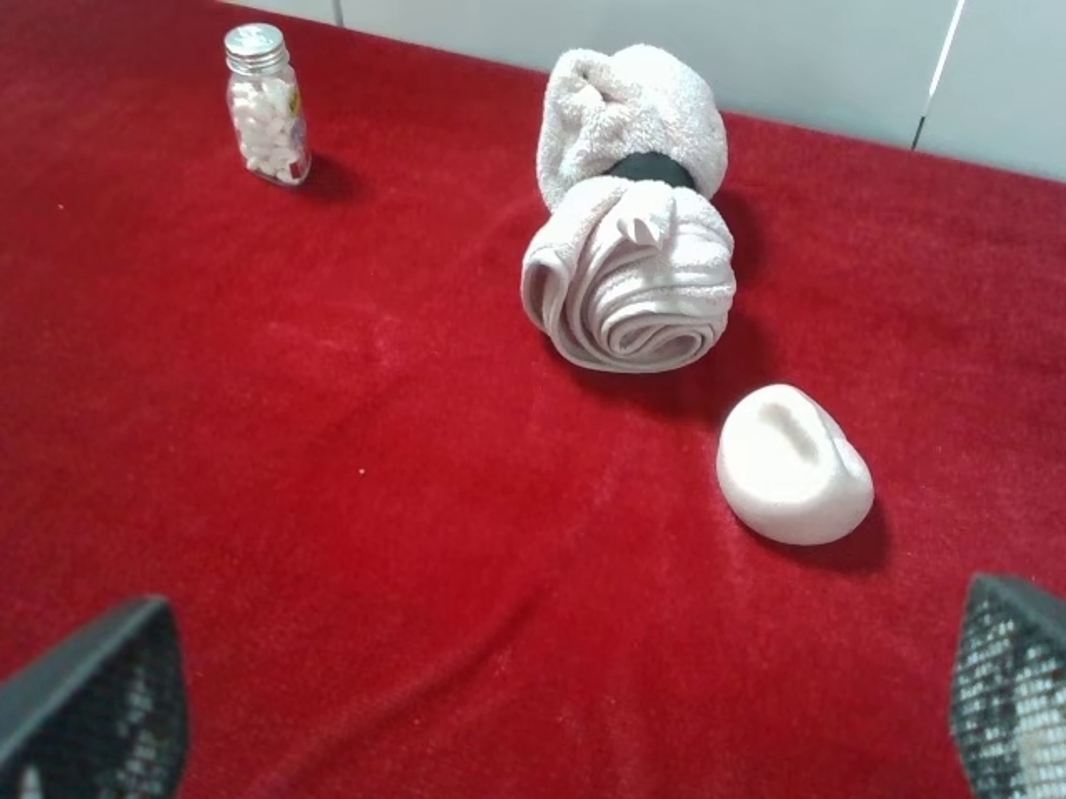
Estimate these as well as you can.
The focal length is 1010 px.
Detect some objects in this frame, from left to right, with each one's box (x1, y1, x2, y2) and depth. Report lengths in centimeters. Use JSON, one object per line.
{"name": "small glass bottle", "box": [225, 23, 311, 186], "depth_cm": 56.9}
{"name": "rolled white towel", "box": [521, 176, 736, 373], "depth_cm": 45.6}
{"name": "rolled white towel", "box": [536, 45, 728, 211], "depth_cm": 51.0}
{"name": "white round object", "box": [716, 385, 874, 546], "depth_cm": 42.6}

